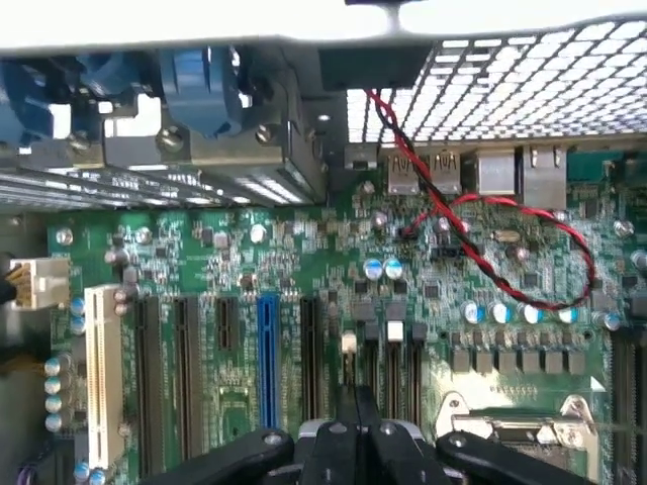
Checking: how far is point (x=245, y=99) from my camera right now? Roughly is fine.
That's 8 centimetres.
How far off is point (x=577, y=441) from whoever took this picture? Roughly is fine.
Approximately 18 centimetres.
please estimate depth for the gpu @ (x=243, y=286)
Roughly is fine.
I can't see the gpu here.
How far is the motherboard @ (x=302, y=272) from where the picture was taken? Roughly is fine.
About 20 centimetres from the camera.
